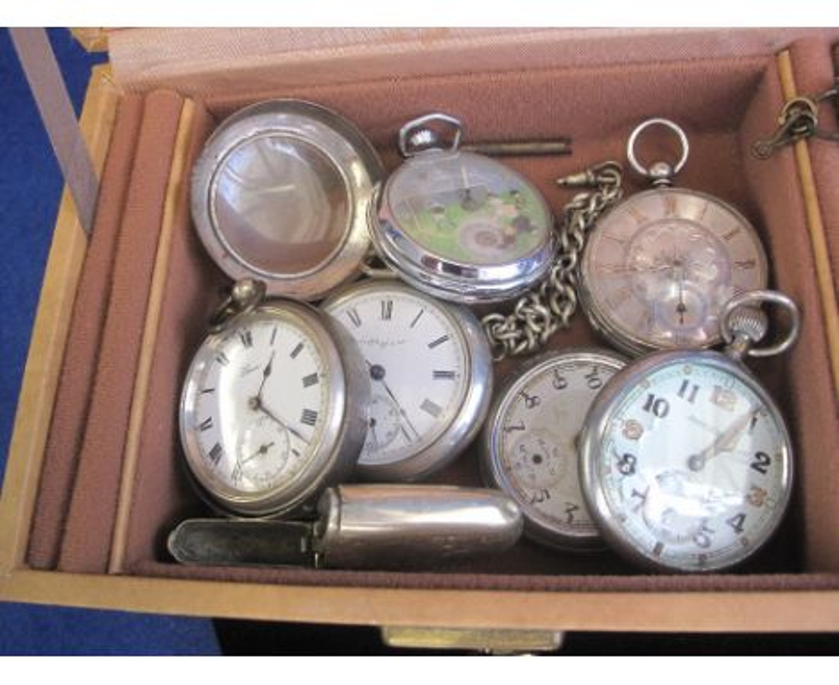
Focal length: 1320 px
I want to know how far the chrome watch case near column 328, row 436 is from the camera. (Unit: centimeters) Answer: Around 31.0 centimeters
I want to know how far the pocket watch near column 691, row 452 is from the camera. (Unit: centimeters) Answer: Around 31.0 centimeters
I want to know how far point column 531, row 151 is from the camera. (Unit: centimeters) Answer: Around 36.7 centimeters
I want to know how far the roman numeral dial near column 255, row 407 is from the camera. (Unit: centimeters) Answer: Around 32.4 centimeters
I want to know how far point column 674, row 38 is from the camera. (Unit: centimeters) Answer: Around 34.4 centimeters
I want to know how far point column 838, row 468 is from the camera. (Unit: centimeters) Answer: Around 30.1 centimeters
